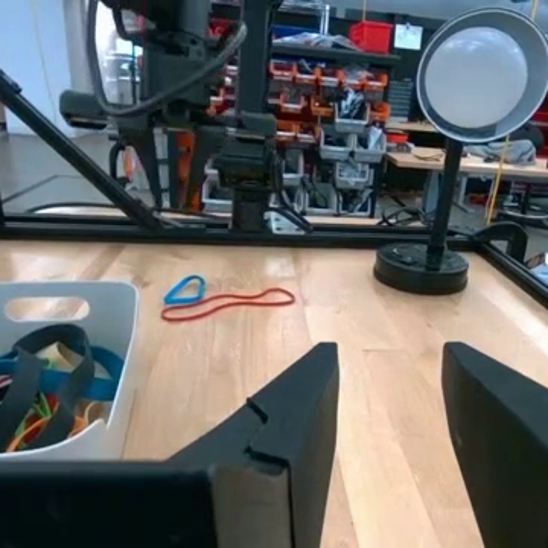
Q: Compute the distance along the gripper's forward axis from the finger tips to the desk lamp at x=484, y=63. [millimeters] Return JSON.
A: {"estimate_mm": 403}
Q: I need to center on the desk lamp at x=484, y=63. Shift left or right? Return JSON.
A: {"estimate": "right"}
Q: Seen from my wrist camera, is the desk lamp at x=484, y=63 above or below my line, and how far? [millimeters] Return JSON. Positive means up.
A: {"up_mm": 80}
